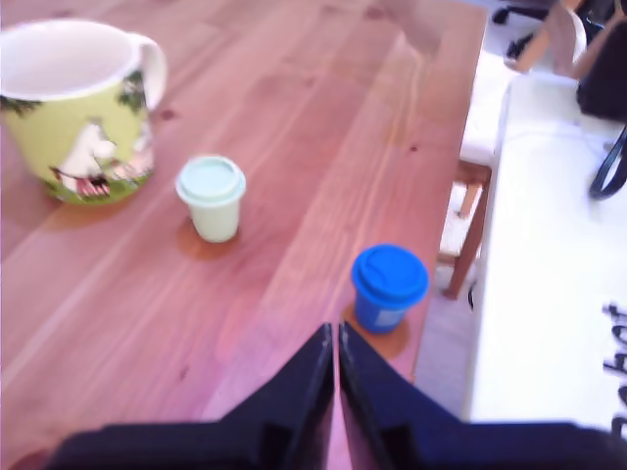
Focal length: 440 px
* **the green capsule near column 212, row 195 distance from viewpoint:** 9.1 inches
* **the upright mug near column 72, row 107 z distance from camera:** 8.6 inches
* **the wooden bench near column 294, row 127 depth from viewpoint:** 13.5 inches
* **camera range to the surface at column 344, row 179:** 12.1 inches
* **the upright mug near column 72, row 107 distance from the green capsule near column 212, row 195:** 3.1 inches
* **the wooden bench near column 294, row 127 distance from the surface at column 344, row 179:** 2.7 inches
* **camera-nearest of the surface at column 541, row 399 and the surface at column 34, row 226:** The surface at column 541, row 399
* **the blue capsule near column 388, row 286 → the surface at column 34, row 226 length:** 8.1 inches
